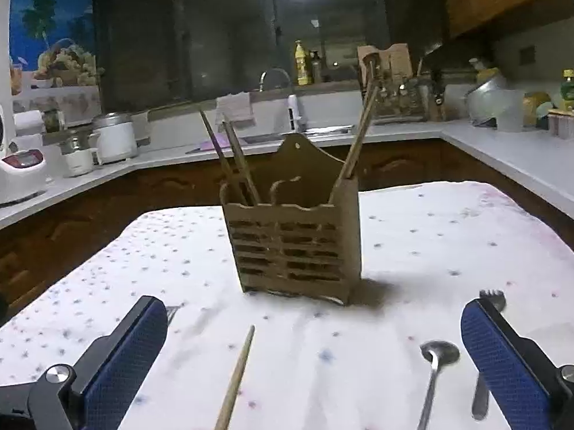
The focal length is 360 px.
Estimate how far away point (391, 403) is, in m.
0.23
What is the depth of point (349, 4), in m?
1.92
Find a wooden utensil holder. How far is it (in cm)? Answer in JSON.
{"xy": [296, 239], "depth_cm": 38.1}
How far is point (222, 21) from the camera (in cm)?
204.6
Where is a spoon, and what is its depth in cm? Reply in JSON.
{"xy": [420, 423], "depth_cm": 20.6}
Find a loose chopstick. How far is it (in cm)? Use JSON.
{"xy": [224, 417], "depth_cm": 23.2}
